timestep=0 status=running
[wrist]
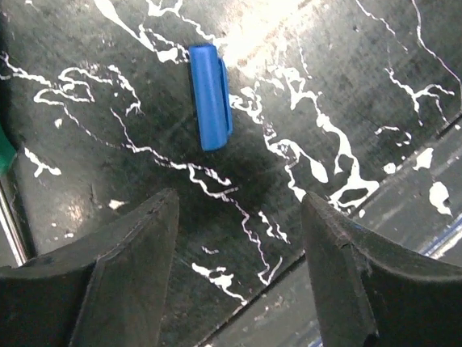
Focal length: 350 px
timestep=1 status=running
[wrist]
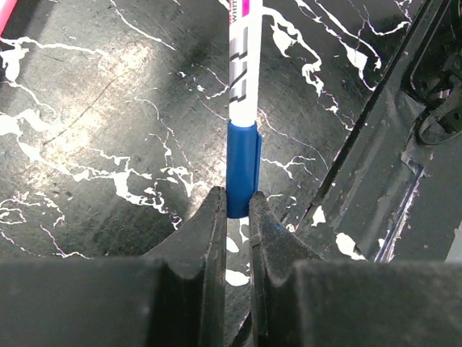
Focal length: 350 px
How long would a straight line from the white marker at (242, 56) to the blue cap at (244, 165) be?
Between the white marker at (242, 56) and the blue cap at (244, 165), the distance is 1.6 in.
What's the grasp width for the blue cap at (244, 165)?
The true width of the blue cap at (244, 165) is 0.5 in.
